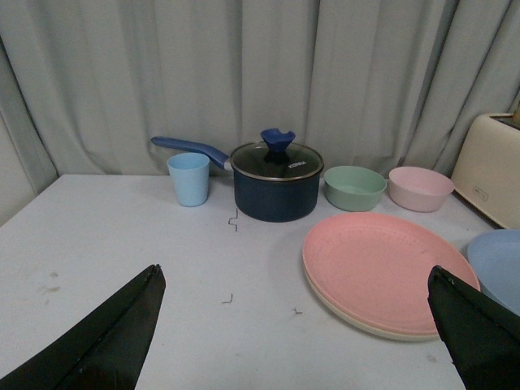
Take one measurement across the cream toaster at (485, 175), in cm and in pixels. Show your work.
Physical size ≈ 18.8 cm
Edges: (485, 114), (485, 214)
Size in pixels = 214 − 114 = 100 px
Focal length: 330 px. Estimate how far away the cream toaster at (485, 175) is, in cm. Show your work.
Depth = focal length × physical size / size in pixels = 330 × 18.8 / 100 = 62.0 cm
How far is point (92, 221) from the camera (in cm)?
56.2
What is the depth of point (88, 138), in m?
0.65
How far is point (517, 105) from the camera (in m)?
0.62
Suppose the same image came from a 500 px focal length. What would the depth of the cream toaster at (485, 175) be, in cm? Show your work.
Depth = focal length × physical size / size in pixels = 500 × 18.8 / 100 = 94.0 cm
